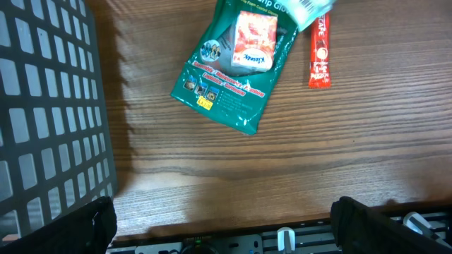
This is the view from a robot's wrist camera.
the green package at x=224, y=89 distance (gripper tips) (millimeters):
254
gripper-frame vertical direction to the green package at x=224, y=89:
down
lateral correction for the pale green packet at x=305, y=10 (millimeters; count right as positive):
+109
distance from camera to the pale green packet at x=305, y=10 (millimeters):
313
